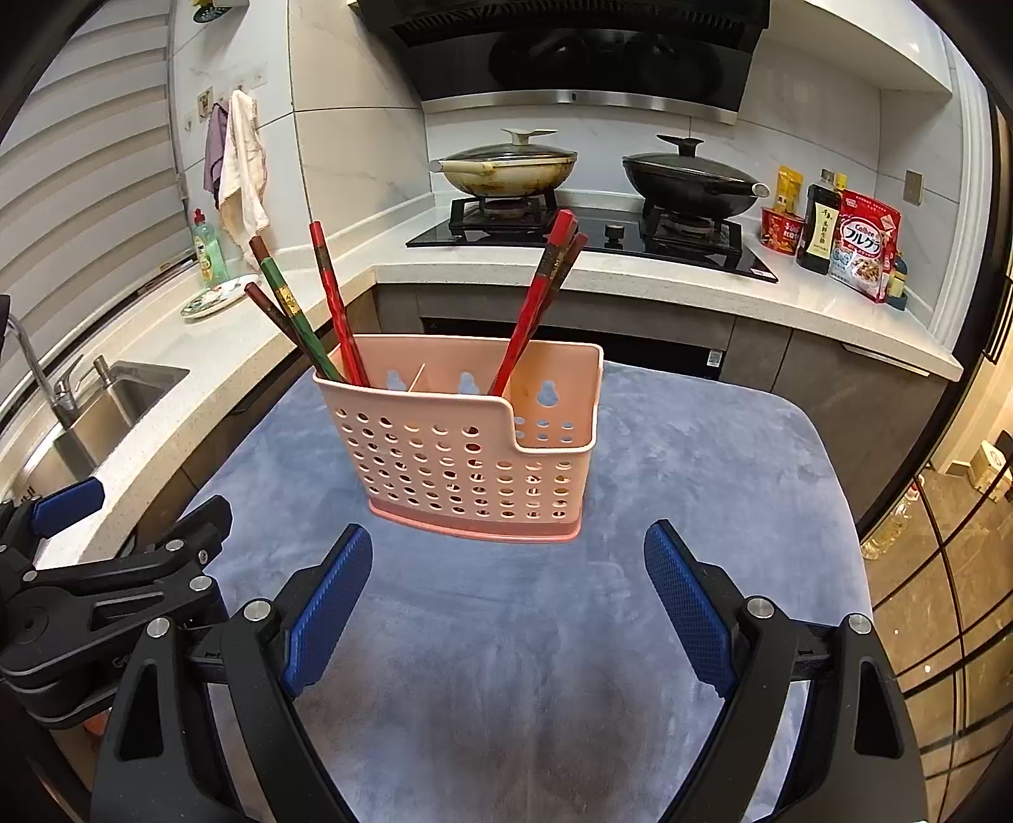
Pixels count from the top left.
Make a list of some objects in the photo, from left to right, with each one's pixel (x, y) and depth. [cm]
1. green dish soap bottle: [214, 270], 72.2 cm
2. white towel: [244, 178], 55.3 cm
3. green chopstick: [287, 302], 19.2 cm
4. red chopstick: [353, 363], 27.1 cm
5. pink plastic utensil basket: [428, 451], 25.0 cm
6. red chopstick: [563, 230], 18.9 cm
7. black gas stove: [656, 233], 74.5 cm
8. black wok: [684, 182], 59.4 cm

